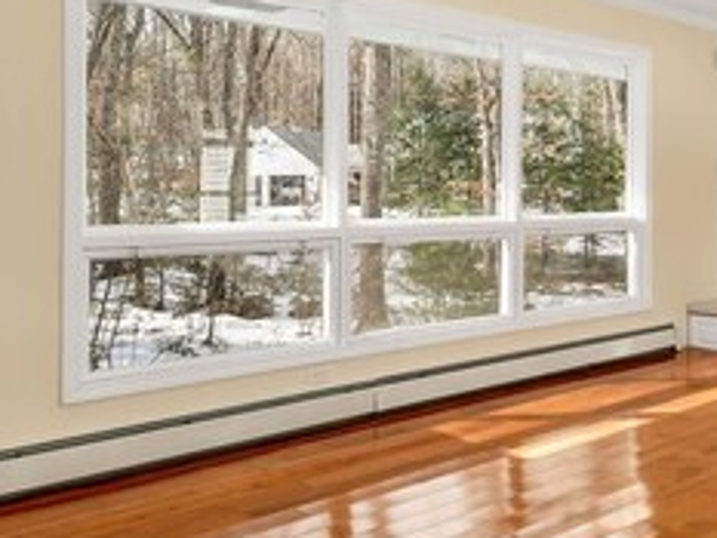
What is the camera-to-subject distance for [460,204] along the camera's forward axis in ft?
17.2

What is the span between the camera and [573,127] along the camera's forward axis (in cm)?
575

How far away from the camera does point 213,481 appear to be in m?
3.99

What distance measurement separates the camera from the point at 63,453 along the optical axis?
156 inches

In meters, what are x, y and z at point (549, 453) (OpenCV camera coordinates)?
(0.92, 0.87, 4.01)

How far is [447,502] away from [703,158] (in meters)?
4.13

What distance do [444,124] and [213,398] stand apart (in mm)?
2026

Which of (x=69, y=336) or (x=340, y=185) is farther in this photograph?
(x=340, y=185)

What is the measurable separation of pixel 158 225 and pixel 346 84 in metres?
1.21

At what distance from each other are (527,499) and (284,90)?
7.78 ft

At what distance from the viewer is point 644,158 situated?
6.02 meters

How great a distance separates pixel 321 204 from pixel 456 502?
184 centimetres

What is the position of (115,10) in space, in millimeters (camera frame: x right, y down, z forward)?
(-1023, -1162, 4067)

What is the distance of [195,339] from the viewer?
4333mm

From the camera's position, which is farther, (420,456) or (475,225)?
(475,225)

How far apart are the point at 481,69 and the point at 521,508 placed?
9.52 feet

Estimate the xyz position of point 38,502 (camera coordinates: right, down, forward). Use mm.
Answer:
(-1186, 898, 3858)

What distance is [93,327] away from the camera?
4076 mm

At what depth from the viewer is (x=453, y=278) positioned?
17.1 ft

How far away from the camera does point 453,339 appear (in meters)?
5.13
